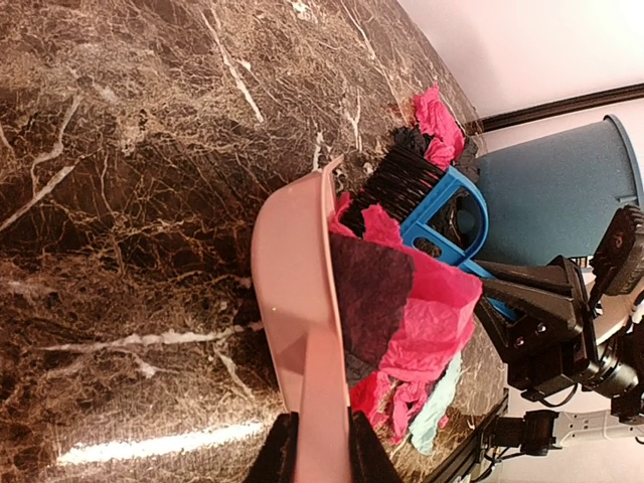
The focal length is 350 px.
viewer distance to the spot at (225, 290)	6.8 inches
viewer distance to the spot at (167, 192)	6.1 inches
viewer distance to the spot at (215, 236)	6.9 inches
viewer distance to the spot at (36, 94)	4.2 inches
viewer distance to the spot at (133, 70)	5.7 inches
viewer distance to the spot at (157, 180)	6.0 inches
